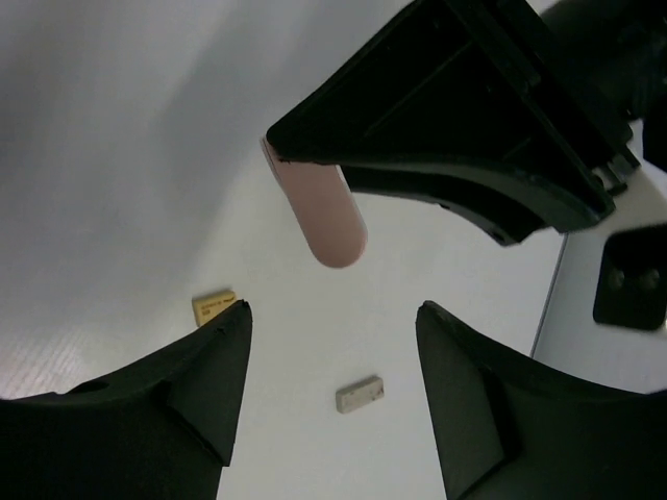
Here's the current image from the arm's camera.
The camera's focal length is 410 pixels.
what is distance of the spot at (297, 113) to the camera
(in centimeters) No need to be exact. 16 cm.
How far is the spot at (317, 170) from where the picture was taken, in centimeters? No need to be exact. 16 cm.
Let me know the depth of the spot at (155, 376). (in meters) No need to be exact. 0.08 m.
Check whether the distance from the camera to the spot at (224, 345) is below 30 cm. Yep.
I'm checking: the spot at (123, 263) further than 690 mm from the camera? Nope.
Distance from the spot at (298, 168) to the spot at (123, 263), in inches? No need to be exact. 8 in.
